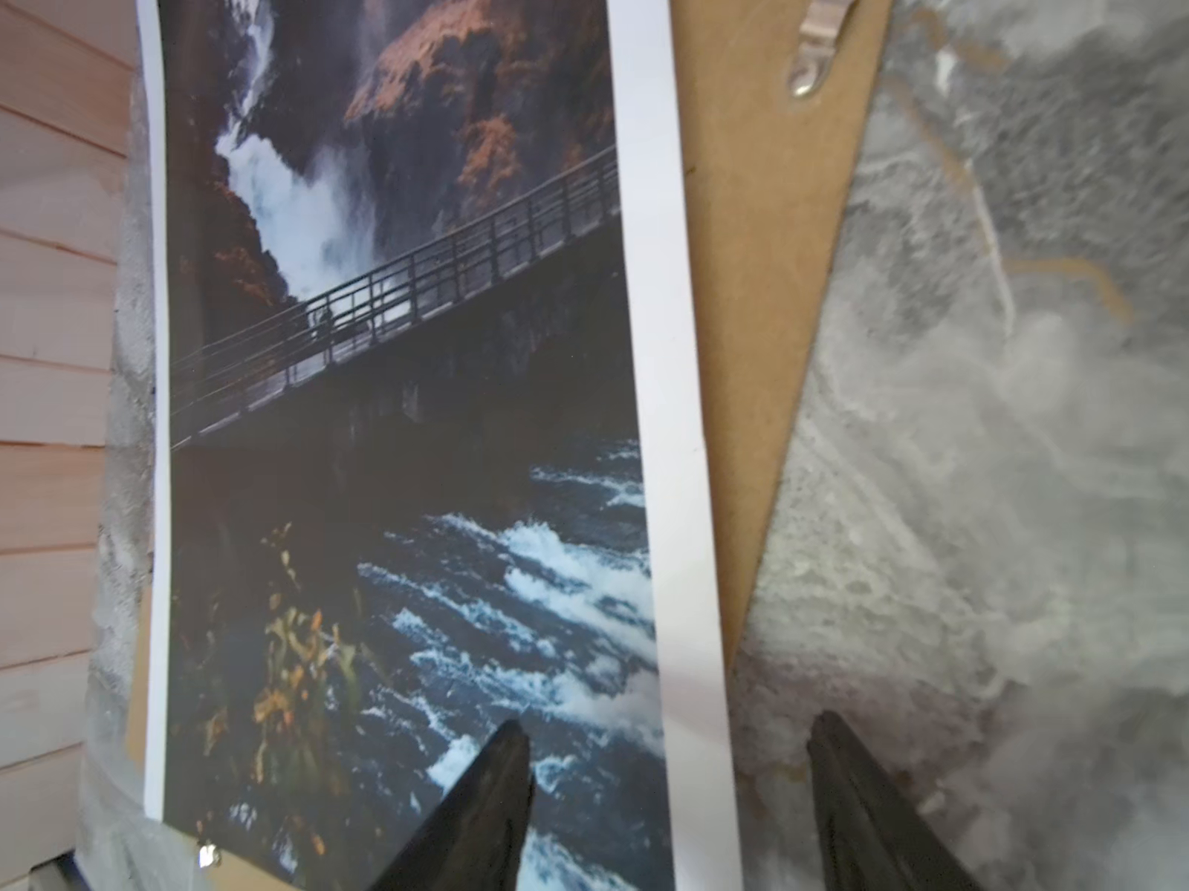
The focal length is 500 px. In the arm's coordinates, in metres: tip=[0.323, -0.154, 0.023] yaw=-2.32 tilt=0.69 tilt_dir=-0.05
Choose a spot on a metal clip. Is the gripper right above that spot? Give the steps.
Metal clip: at (817, 47)
Spot straight below the gripper: (692, 719)
Offset right in the picture: about 0.029 m
Offset up in the picture: about 0.126 m
Picture right, in the arm's axes = (cos(yaw), sin(yaw)) = (cos(-2.32), sin(-2.32)) = (-0.681, -0.732)
Picture up, in the arm's axes = (-sin(yaw), cos(yaw)) = (0.732, -0.681)
Move = offset right * picture right + offset up * picture up = 0.029 * (-0.681, -0.732) + 0.126 * (0.732, -0.681) = (0.072, -0.107) m
Target = tip + move = (0.323, -0.154) + (0.072, -0.107) = (0.395, -0.261) m
Distance to move = sqrt(0.072^2 + (-0.107)^2) = 0.129 m
Lined up (within 0.02 m)? 0.129 >= 0.02, so no
